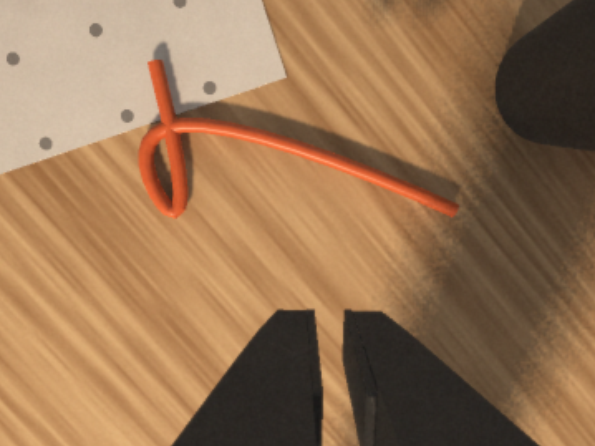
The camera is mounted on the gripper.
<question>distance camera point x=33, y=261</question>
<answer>The depth is 0.193 meters.</answer>
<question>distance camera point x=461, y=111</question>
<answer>The depth is 0.182 meters.</answer>
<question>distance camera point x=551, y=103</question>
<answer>The depth is 0.139 meters.</answer>
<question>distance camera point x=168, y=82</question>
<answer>The depth is 0.178 meters.</answer>
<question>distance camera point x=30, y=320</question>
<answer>The depth is 0.199 meters.</answer>
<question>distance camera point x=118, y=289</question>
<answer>The depth is 0.196 meters.</answer>
